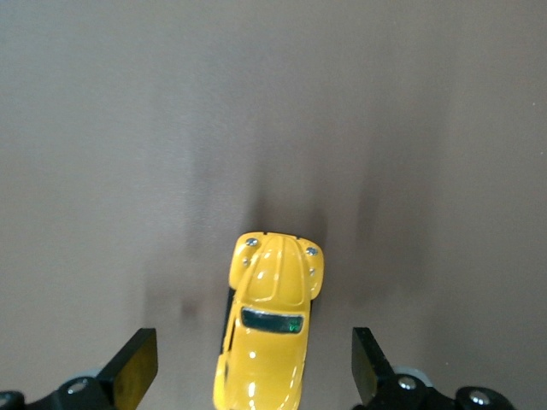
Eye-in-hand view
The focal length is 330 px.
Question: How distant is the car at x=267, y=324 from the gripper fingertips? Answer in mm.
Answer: 18

